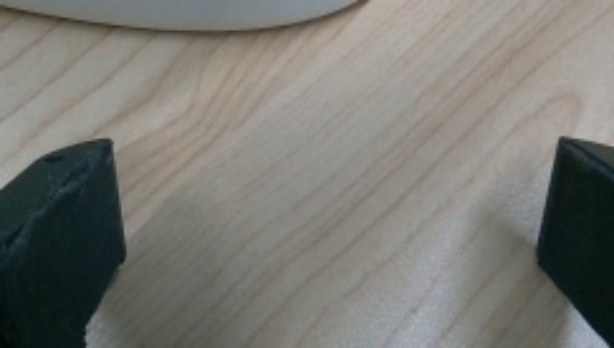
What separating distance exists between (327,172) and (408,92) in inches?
1.03

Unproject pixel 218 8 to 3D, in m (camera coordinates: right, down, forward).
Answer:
(-0.018, -0.034, 0.114)

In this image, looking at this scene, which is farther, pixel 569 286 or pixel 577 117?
pixel 577 117

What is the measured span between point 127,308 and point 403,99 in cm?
6.9

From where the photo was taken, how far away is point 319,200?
4.22 inches

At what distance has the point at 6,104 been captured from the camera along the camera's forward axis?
0.374ft

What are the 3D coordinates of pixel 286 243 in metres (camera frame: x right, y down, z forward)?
(-0.004, 0.013, 0.103)

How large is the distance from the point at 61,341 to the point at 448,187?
0.07m

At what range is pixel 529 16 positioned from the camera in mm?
129

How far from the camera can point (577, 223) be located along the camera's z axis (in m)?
0.08

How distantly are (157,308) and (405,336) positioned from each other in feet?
0.14

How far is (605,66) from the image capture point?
12.3 centimetres

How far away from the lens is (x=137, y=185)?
107mm

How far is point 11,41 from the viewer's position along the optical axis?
0.12 metres

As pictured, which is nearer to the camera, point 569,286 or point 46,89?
point 569,286

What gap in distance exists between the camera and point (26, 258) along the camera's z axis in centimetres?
6.4

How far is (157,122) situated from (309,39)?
39 millimetres

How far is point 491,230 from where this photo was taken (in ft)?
0.35

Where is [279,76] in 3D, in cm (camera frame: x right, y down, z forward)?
(-0.6, -2.1, 11.9)

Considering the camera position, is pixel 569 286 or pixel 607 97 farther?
pixel 607 97

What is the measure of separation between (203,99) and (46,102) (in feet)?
0.11
